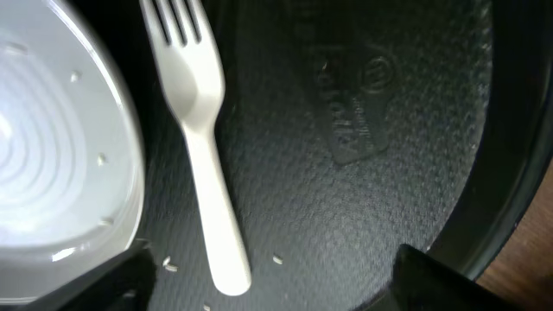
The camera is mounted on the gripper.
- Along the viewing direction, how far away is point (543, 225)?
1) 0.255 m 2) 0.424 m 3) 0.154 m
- 3
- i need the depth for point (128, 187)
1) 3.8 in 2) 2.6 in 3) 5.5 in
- 3
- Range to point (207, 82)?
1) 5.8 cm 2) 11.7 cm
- 2
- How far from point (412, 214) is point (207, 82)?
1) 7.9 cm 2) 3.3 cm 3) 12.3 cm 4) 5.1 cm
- 3
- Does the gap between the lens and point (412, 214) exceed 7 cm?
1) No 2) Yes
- 2
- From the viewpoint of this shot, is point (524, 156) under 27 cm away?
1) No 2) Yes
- 2
